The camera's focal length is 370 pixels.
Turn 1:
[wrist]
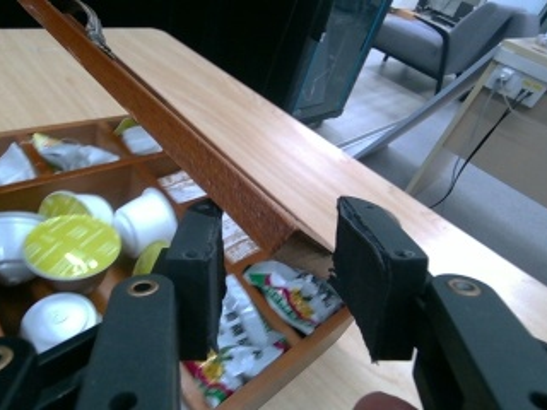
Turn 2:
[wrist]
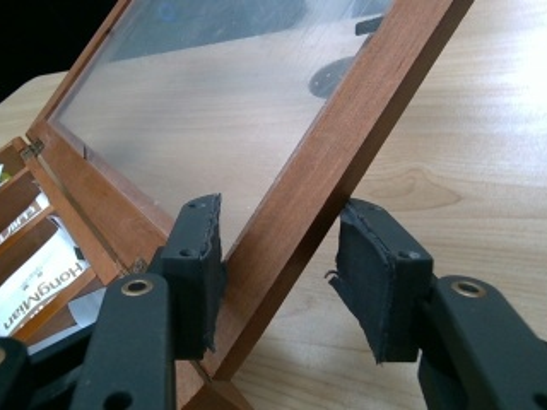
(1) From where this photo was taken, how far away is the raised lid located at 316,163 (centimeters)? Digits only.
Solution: 8.7
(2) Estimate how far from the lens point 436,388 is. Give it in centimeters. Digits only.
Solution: 6.7
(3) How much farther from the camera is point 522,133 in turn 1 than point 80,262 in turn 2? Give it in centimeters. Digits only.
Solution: 121.5
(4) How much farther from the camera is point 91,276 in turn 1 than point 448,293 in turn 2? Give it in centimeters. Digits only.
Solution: 13.5
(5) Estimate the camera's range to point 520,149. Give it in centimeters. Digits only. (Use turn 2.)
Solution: 17.0
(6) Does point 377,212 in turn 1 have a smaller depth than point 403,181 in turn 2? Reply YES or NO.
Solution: YES
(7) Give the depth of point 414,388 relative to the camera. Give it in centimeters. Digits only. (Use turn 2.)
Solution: 12.2
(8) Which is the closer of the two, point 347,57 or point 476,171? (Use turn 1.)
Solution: point 347,57
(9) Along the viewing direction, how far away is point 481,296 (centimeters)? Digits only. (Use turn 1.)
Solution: 6.8
